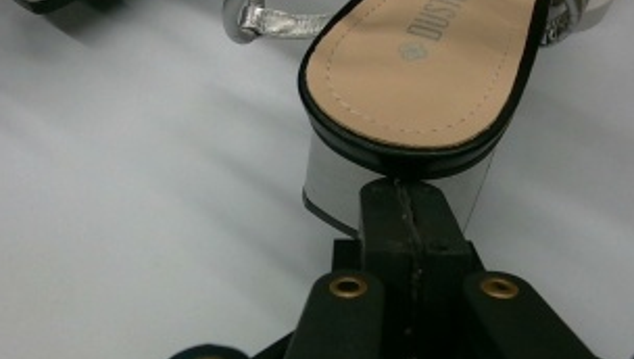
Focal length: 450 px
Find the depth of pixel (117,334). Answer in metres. 0.154 m
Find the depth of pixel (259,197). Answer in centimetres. 17.3 cm
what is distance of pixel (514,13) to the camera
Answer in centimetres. 11.4 cm
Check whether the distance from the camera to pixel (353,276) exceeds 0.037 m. yes
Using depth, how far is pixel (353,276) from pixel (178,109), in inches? 5.9 in
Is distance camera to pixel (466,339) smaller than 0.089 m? yes
